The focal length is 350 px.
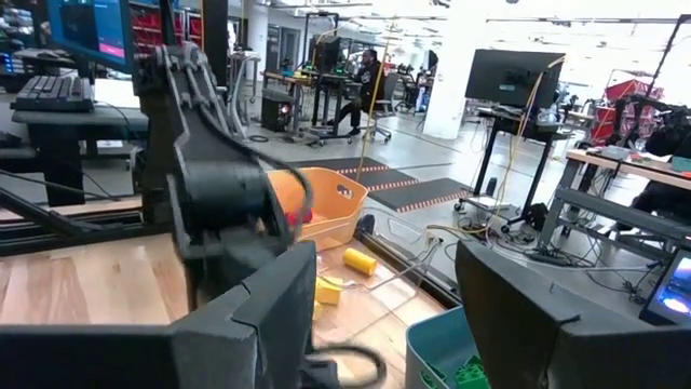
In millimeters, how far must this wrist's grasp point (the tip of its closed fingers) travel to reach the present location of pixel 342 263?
595

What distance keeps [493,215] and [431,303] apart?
3.095 metres

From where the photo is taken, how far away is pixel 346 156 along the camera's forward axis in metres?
4.907

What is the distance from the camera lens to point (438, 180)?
4.519 meters

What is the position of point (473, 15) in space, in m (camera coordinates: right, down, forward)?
(1.853, -2.708, 5.265)

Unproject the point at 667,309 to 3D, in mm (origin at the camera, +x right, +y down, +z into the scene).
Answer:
(1895, 686, 2077)

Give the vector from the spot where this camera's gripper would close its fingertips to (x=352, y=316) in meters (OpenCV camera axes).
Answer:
(-0.008, 0.173, 0.444)

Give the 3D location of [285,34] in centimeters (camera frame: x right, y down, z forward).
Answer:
(-103.5, -254.5, 552.9)

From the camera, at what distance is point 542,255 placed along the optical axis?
9.680 ft

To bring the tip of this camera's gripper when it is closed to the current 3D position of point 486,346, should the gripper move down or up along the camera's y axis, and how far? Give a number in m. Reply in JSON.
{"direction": "down", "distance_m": 0.018}

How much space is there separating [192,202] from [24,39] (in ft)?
12.888

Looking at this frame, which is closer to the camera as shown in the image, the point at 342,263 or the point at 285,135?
the point at 342,263

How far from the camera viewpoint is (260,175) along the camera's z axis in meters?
0.295

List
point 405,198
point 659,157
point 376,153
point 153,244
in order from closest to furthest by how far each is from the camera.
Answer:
point 153,244 < point 659,157 < point 405,198 < point 376,153

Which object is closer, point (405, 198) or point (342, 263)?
point (342, 263)

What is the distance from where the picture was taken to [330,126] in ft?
18.503

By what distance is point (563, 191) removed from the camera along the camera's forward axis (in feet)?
9.511

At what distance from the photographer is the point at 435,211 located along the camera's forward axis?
11.624 ft

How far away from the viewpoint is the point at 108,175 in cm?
281.9

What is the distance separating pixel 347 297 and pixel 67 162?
805mm

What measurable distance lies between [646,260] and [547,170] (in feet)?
3.851

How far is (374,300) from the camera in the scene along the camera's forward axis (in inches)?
23.58

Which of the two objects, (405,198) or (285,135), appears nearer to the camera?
(405,198)

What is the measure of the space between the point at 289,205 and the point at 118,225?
351mm

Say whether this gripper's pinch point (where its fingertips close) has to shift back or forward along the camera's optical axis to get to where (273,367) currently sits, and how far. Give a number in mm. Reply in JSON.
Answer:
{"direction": "back", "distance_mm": 37}

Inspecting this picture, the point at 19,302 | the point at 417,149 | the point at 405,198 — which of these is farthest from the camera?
the point at 417,149

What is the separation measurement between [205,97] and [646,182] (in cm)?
361.3
